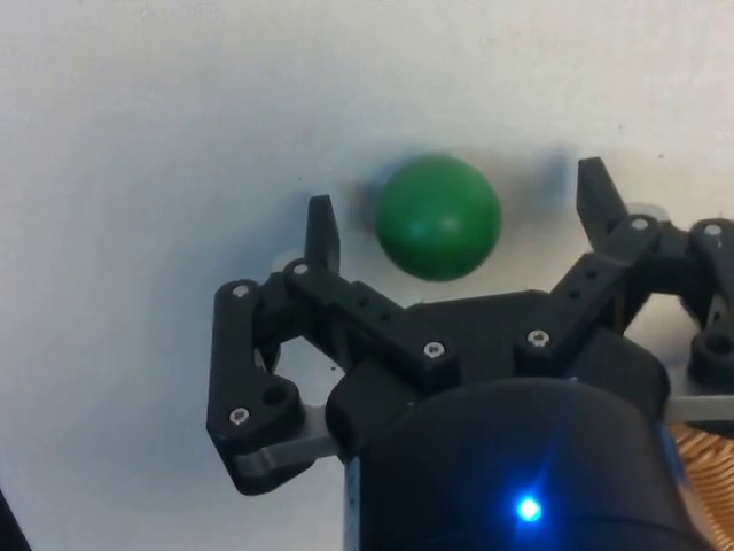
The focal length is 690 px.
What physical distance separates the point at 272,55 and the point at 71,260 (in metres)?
0.12

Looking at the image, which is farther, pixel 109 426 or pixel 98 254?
pixel 109 426

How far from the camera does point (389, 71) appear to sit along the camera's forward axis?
0.23 m

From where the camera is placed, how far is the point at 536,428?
11.2cm

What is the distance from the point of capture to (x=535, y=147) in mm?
249

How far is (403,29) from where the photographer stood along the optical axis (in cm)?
22.6

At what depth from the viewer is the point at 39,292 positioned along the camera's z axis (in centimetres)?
29.9

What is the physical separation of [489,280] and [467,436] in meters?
0.18

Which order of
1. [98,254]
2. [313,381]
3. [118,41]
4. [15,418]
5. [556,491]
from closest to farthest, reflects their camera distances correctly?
1. [556,491]
2. [118,41]
3. [98,254]
4. [313,381]
5. [15,418]

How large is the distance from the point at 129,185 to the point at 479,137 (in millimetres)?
132

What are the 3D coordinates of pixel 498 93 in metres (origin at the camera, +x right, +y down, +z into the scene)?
(0.044, -0.066, 0.238)

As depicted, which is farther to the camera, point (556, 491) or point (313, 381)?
point (313, 381)

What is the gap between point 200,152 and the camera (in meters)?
0.26

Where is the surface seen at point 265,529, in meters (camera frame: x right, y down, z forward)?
(-0.059, 0.137, 0.397)

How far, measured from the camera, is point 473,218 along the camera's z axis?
8.77 inches

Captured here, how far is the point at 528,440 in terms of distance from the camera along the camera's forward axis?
11.0cm

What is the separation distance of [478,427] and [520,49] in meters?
0.15

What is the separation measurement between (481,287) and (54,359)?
19.6cm

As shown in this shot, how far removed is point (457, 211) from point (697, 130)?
3.69 inches

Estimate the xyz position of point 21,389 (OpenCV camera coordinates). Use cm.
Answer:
(-16.6, 4.9, 33.5)

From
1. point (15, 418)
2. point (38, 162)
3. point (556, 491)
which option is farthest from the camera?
point (15, 418)

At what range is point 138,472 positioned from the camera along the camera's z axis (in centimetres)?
37.0

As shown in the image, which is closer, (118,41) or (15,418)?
(118,41)
